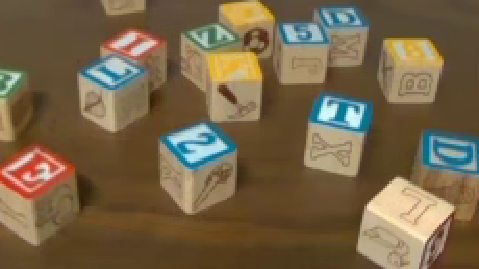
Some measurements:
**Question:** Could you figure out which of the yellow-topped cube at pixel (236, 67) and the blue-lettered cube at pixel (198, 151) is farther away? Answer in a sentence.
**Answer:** Between the yellow-topped cube at pixel (236, 67) and the blue-lettered cube at pixel (198, 151), the greater distance from the camera belongs to the yellow-topped cube.

